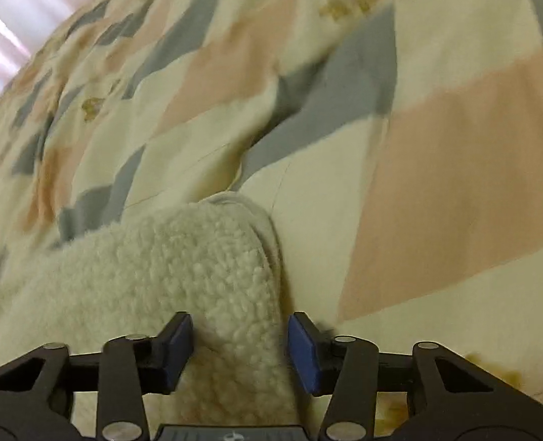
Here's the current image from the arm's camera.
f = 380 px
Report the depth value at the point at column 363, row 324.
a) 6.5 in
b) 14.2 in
a)
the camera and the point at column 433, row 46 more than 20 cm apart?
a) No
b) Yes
b)
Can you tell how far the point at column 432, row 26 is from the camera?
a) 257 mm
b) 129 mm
a)
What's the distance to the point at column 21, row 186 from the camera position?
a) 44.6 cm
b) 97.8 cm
a)
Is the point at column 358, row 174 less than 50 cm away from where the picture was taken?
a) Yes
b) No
a)
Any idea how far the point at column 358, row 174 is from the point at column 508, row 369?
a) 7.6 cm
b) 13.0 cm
b)
